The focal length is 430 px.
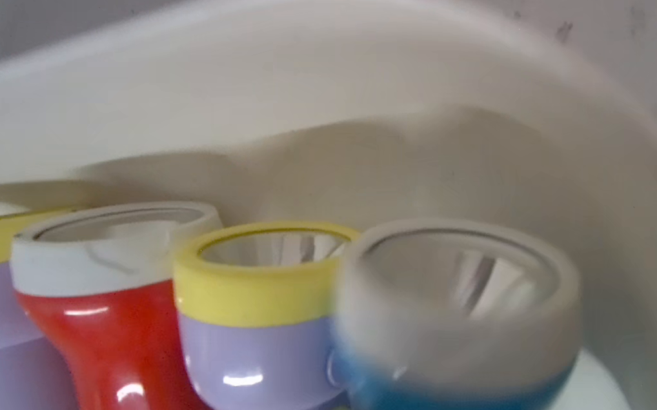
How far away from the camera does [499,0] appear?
0.108 m

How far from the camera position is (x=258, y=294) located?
0.094 meters

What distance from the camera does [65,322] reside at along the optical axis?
0.119 metres

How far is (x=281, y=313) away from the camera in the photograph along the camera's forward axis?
94mm

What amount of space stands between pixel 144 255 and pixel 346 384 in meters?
0.055

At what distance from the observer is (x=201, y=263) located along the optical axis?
0.105m

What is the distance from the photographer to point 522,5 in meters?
0.105

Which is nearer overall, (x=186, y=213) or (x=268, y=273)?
(x=268, y=273)

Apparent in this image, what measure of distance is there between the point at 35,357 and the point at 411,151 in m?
0.119

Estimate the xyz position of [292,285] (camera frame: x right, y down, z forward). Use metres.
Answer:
(-0.006, 0.016, 0.094)

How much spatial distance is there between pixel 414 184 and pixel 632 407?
0.267 ft

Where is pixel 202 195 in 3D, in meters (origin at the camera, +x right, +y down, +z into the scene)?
(-0.037, -0.002, 0.150)

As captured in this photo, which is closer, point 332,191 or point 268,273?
point 268,273

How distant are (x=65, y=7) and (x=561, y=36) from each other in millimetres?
167

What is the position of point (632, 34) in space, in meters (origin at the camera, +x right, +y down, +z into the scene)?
(0.074, -0.039, 0.093)

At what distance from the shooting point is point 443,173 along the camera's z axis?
0.116m

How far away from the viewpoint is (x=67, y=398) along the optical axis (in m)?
0.149

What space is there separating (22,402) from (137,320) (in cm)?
5.4

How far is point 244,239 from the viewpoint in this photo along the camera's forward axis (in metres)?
0.116
